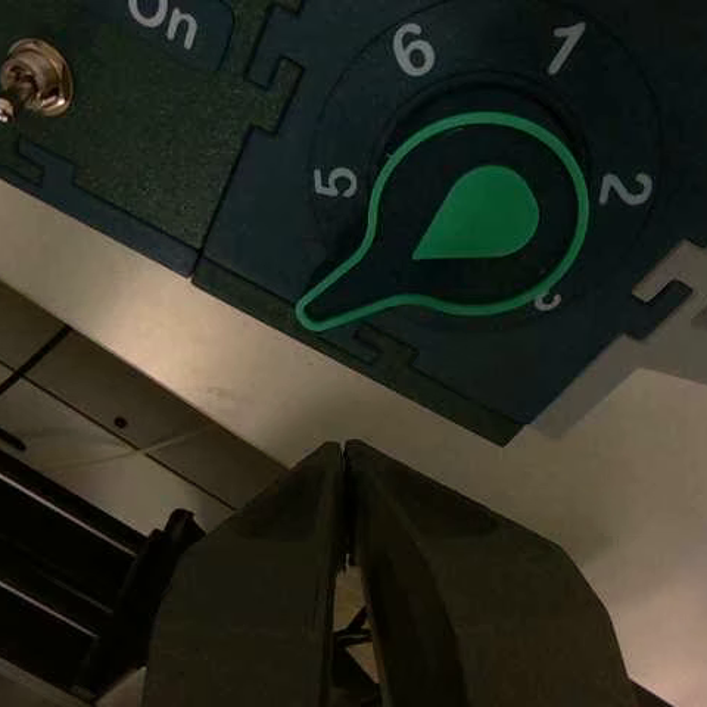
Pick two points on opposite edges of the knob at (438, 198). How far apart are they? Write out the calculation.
Actual span ~ 4.3 cm
Edges: (430, 102), (448, 314)
Span in the image = sqrt((448 - 430)**2 + (314 - 102)**2) = 213 px
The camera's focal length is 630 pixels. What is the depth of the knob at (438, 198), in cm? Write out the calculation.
Depth = focal length * actual span / span in the image = 630 * 4.3 / 213 = 12.7 cm
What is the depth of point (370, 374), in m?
0.172
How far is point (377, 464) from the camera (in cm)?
12.0
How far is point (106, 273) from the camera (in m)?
0.281
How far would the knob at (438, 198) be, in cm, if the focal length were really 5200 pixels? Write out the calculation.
Depth = focal length * actual span / span in the image = 5200 * 4.3 / 213 = 105.0 cm
